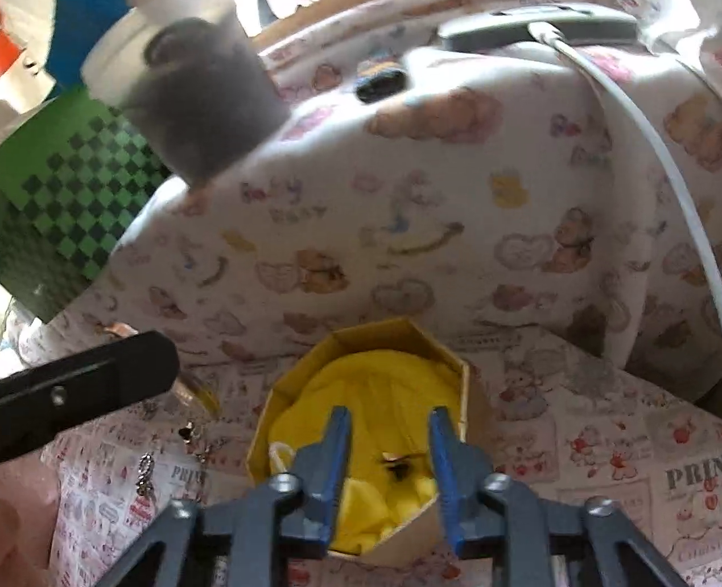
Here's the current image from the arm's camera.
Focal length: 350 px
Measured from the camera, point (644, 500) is 10 centimeters away.
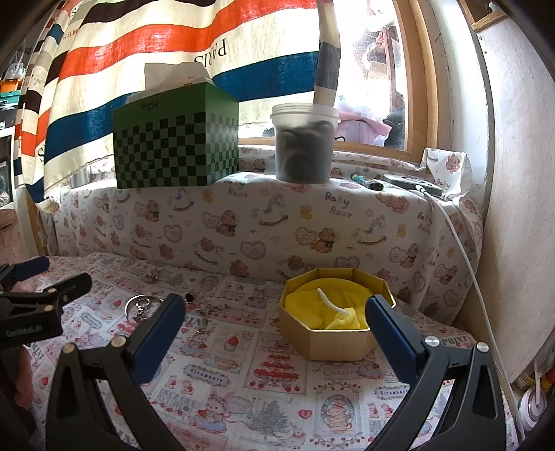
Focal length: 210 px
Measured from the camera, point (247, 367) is 17 centimeters away.
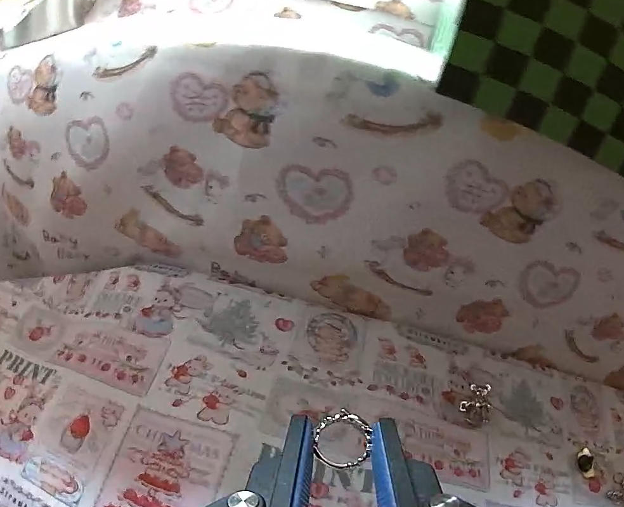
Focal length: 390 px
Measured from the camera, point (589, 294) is 18 centimeters away.
